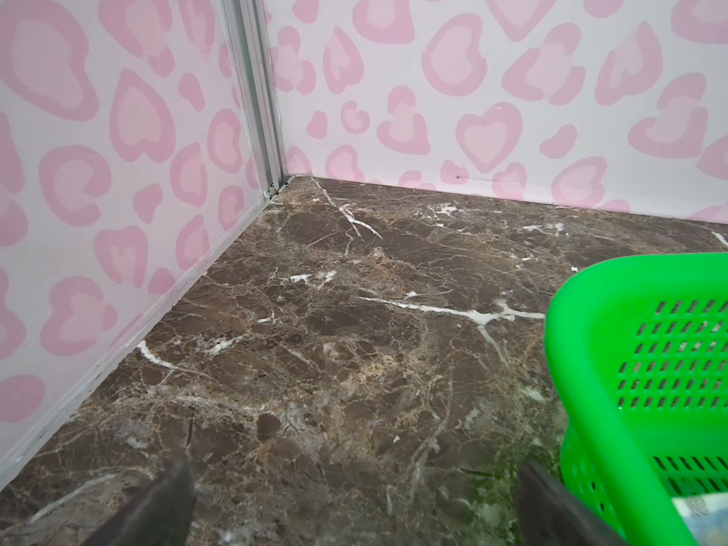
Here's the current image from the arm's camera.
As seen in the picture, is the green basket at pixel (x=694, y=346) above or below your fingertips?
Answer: above
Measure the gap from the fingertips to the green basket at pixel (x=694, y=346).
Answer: roughly 0.201 m
